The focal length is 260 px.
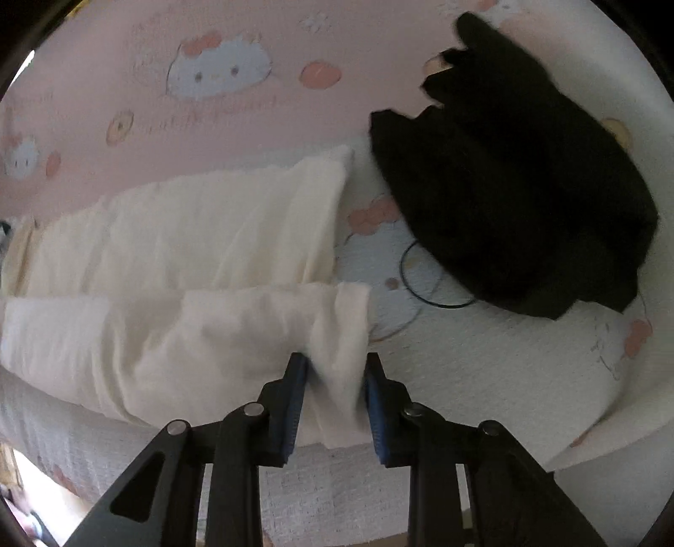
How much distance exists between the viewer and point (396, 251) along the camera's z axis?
0.192m

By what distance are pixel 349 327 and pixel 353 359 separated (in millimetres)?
14

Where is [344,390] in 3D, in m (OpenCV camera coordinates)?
(0.004, 0.043, 0.103)

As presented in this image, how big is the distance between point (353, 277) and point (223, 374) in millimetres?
108

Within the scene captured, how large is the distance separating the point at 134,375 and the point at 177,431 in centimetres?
9.0

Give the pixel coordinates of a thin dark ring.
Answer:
[426, 295]

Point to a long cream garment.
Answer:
(177, 333)

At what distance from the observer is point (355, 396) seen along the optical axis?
10.3cm

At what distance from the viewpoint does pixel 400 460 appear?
0.061 m

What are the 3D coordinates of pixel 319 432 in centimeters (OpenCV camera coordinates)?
(-0.8, 7.2, 11.4)

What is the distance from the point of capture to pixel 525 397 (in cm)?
14.6

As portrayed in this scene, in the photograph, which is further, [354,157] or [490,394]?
[354,157]

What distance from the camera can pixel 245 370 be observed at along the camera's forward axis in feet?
0.377

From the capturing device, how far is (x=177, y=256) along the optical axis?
184 millimetres

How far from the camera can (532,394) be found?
146mm

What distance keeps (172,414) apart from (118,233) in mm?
202

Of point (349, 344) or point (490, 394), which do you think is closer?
point (349, 344)

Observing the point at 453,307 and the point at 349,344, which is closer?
the point at 349,344

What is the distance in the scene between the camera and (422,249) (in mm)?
195
